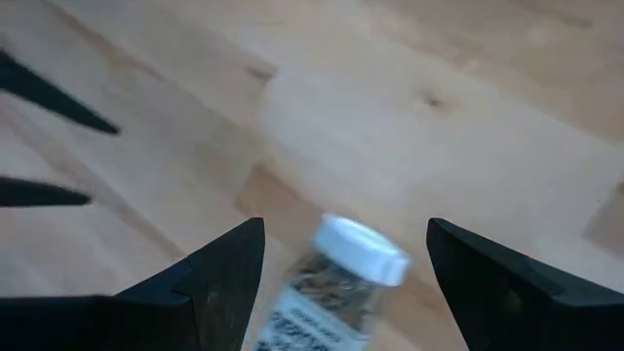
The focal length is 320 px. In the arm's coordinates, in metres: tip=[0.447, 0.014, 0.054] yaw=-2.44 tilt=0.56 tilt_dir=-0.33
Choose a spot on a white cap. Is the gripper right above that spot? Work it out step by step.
White cap: pixel (356, 247)
Going straight down, the gripper lands at: (373, 225)
Offset right in the image ≈ -0.002 m
Offset up in the image ≈ -0.009 m
Image right, in the arm's axes = (cos(yaw), sin(yaw)) = (cos(-2.44), sin(-2.44)) = (-0.764, -0.645)
Image up, in the arm's axes = (-sin(yaw), cos(yaw)) = (0.645, -0.764)
Move = offset right × image right + offset up × image up = -0.002 × (-0.764, -0.645) + (-0.009) × (0.645, -0.764) = (-0.004, 0.008) m
Goal = tip + move = (0.447, 0.014) + (-0.004, 0.008) = (0.443, 0.022) m
Length of the move = √((-0.004)² + 0.008²) = 0.009 m
Lined up (within 0.02 m)? 0.009 < 0.02, so yes
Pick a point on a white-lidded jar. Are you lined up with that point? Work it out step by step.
White-lidded jar: pixel (326, 312)
Going straight down, the gripper lands at: (373, 225)
Offset right in the image ≈ -0.014 m
Offset up in the image ≈ -0.035 m
Image right, in the arm's axes = (cos(yaw), sin(yaw)) = (cos(-2.44), sin(-2.44)) = (-0.764, -0.645)
Image up, in the arm's axes = (-sin(yaw), cos(yaw)) = (0.645, -0.764)
Move = offset right × image right + offset up × image up = -0.014 × (-0.764, -0.645) + (-0.035) × (0.645, -0.764) = (-0.012, 0.036) m
Goal = tip + move = (0.447, 0.014) + (-0.012, 0.036) = (0.435, 0.050) m
Length of the move = √((-0.012)² + 0.036²) = 0.038 m
Lined up (within 0.02 m)? 0.038 ≥ 0.02, so no
